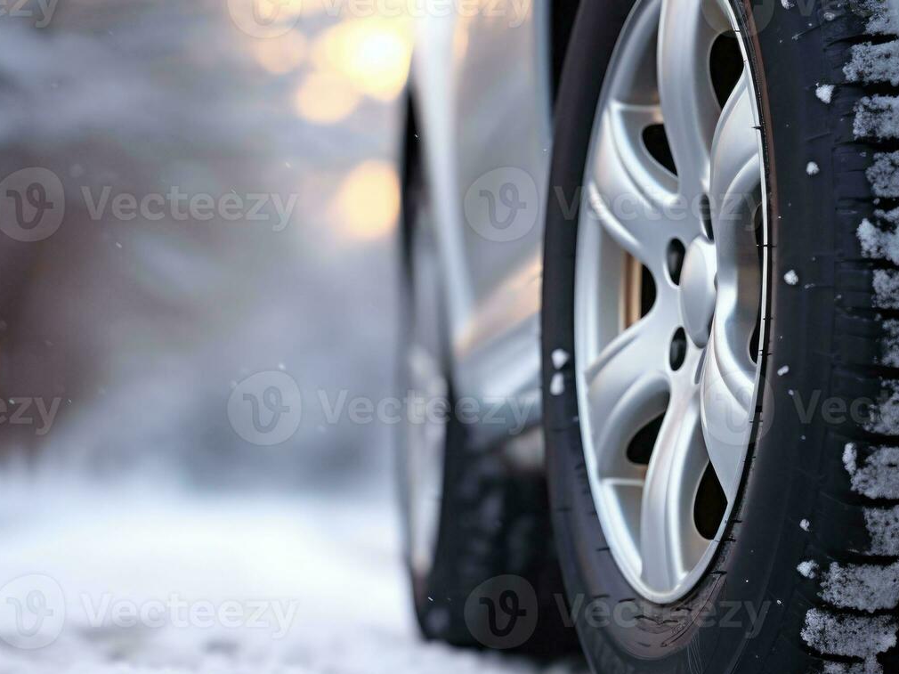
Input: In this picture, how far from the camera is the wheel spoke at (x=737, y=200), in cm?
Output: 113.1
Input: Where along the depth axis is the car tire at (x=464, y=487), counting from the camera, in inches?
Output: 67.4
